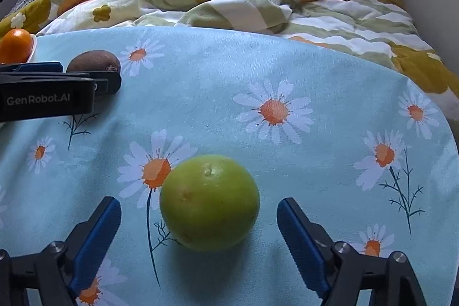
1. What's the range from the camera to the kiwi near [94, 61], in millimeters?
I'd estimate 176 mm.
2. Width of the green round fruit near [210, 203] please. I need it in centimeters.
That'd be about 5.0 cm.
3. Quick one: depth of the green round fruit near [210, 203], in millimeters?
About 95 mm.
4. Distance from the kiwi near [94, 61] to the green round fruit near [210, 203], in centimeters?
roughly 15.9 cm
